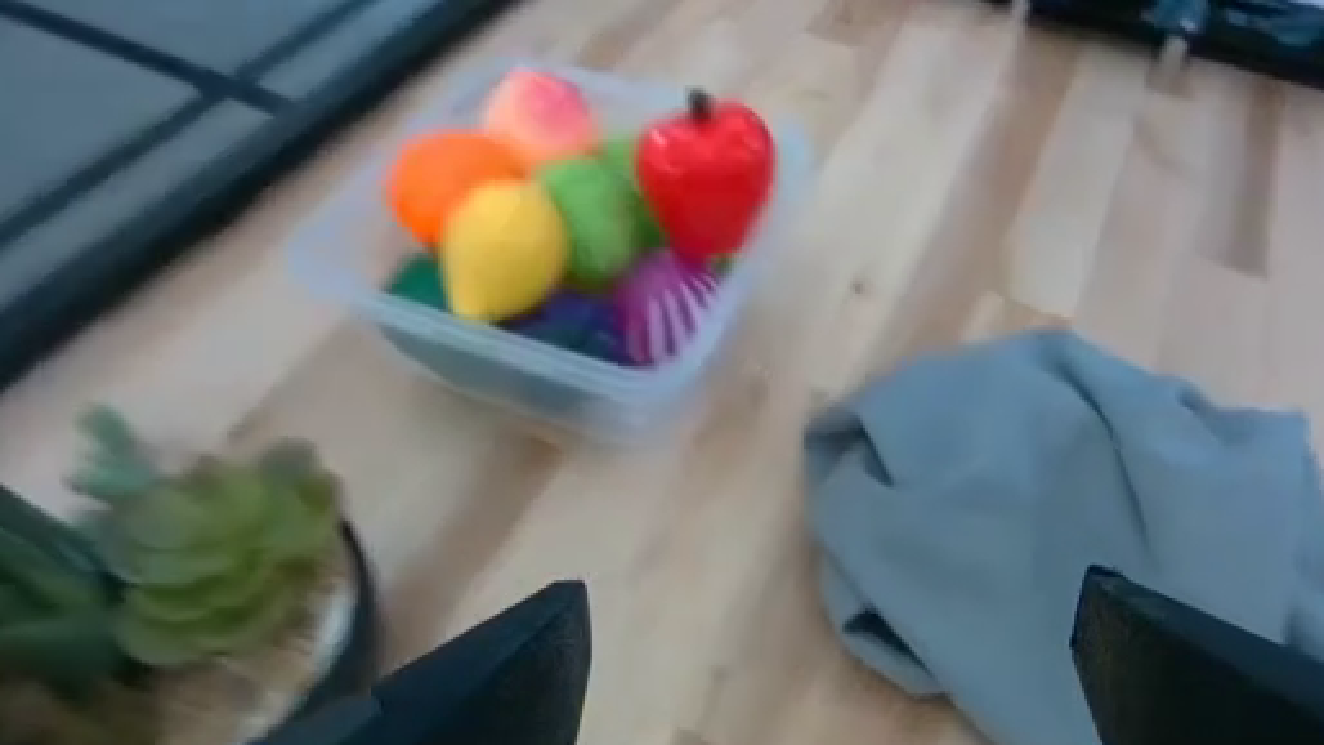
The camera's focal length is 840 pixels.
In three-dimensional space, how far apart are the potted succulent @ (137, 630) and the grey cloth @ (1018, 462), in cm? Leave out the unit.
Answer:
27.0
How much is the distance from the red toy apple @ (704, 161) to the green ball @ (591, 197), in cm? Leave out the unit.
Answer:
5.1
How wide should I open the fingers to get around the red toy apple, in cm? Leave out the unit.
Answer:
5.5
Nearer to camera: the potted succulent, or the grey cloth @ (1018, 462)?
Answer:
potted succulent
What's the camera depth reading for the red toy apple, in cm? Leave out the unit.
Answer:
31.1
